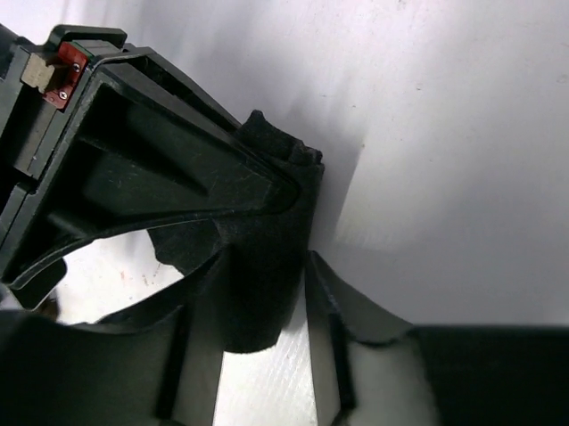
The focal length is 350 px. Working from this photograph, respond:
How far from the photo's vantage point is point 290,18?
0.590 ft

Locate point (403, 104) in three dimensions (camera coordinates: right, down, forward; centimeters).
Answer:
(5.0, -4.5, 14.5)

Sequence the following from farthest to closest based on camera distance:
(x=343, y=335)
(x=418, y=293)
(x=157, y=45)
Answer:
(x=157, y=45) → (x=418, y=293) → (x=343, y=335)

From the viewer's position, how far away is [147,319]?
73 mm

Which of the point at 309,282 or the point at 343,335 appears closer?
the point at 343,335

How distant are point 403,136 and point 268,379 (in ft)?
0.437

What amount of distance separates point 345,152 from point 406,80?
0.039 metres

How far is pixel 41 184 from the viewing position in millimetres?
119

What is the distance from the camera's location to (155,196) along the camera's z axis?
13.5 centimetres

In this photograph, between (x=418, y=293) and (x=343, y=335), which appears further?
(x=418, y=293)

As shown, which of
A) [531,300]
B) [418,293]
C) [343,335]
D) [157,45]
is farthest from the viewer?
[157,45]

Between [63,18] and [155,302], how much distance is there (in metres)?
0.358

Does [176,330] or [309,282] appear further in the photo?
[309,282]

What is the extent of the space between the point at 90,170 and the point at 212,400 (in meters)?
0.092

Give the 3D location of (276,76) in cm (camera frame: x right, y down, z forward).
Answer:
(-0.4, -7.2, 18.3)

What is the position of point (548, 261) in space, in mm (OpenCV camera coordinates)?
(88, 16, 116)

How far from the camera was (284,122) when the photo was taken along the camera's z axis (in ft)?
0.585

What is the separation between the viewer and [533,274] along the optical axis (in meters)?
0.118

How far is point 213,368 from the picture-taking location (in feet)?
0.351

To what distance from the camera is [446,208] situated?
134 millimetres

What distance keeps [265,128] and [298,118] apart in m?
0.033

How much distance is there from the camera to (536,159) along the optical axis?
119 millimetres

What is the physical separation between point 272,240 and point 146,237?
126mm
